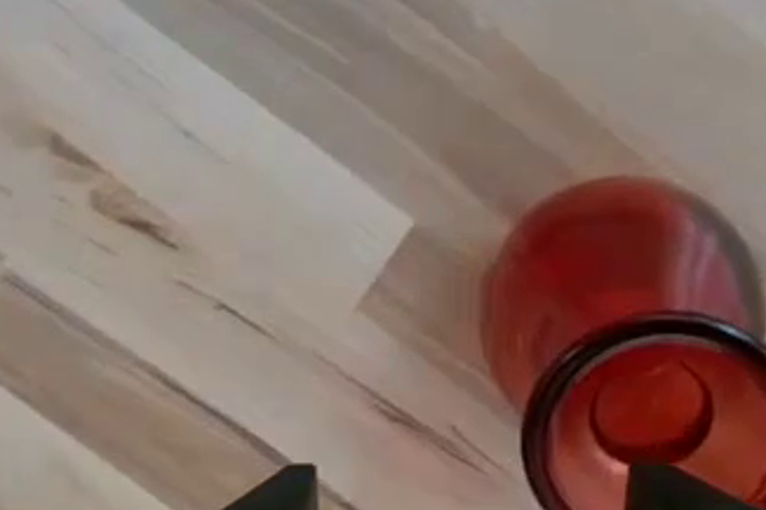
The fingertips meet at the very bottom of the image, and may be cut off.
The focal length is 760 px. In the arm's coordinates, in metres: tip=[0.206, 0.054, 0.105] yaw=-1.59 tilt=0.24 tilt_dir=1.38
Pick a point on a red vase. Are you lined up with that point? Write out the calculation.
Red vase: pixel (635, 325)
Spot straight below the gripper: (536, 299)
Error right in the image ≈ 0.022 m
Error up in the image ≈ 0.019 m (measured in the arm's xy plane; from this camera angle, the point appears below the landing spot)
Image right, in the arm's axes = (cos(yaw), sin(yaw)) = (cos(-1.59), sin(-1.59)) = (-0.019, -1.000)
Image up, in the arm's axes = (-sin(yaw), cos(yaw)) = (1.000, -0.019)
Move = error right × image right + error up × image up = 0.022 × (-0.019, -1.000) + 0.019 × (1.000, -0.019) = (0.019, -0.022) m
New position = tip + move = (0.206, 0.054) + (0.019, -0.022) = (0.225, 0.032) m
Length of the move = √(0.019² + (-0.022)²) = 0.029 m
Lined up (within 0.02 m)? 0.029 ≥ 0.02, so no
